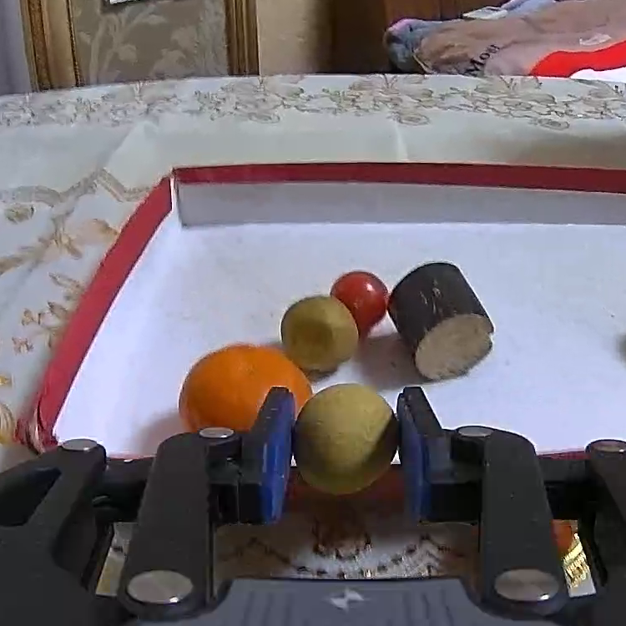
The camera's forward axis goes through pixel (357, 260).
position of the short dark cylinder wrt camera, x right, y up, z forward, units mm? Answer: [36, -29, 228]
